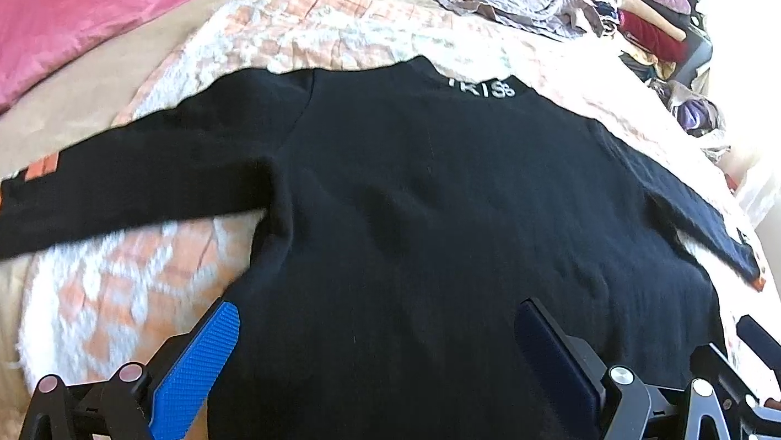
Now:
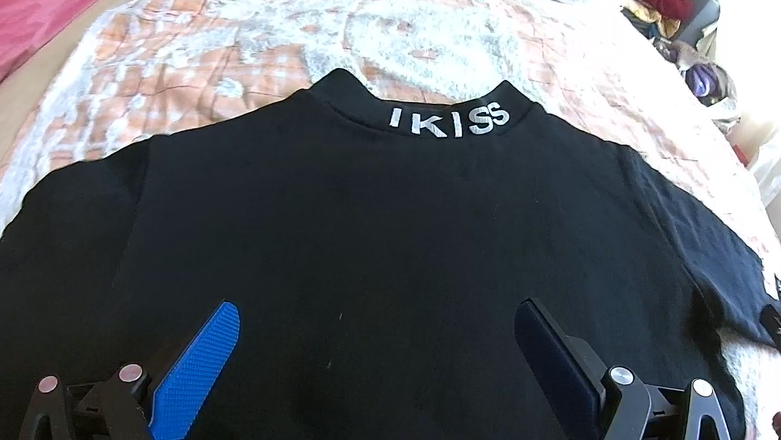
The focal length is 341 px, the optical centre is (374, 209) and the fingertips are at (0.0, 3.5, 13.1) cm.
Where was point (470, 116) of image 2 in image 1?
[491, 86]
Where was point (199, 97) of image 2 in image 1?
[330, 60]
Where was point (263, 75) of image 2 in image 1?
[367, 57]
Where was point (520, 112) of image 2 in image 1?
[521, 89]
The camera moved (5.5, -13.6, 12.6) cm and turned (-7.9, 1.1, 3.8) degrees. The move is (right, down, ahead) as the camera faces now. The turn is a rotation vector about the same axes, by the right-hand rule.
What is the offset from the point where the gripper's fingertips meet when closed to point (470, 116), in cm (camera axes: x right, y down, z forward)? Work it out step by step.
Same point in image 1: (491, 86)
Lens distortion: too large to triangulate
Estimated depth ≈ 21.1 cm
Right of the camera ≈ 6.3 cm
Down from the camera ≈ -6.1 cm
Offset = (right, down, depth) - fingertips = (6.3, -6.1, 21.1) - (0.0, 3.5, 13.1) = (6.3, -9.6, 8.0) cm
Between the fingers? no
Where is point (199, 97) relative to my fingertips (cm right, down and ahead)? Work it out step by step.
Same point in image 1: (330, 60)
Lens distortion: too large to triangulate
Estimated depth ≈ 21.6 cm
Right of the camera ≈ -12.8 cm
Down from the camera ≈ -8.2 cm
Offset = (right, down, depth) - fingertips = (-12.8, -8.2, 21.6) - (0.0, 3.5, 13.1) = (-12.8, -11.7, 8.5) cm
Between the fingers? no
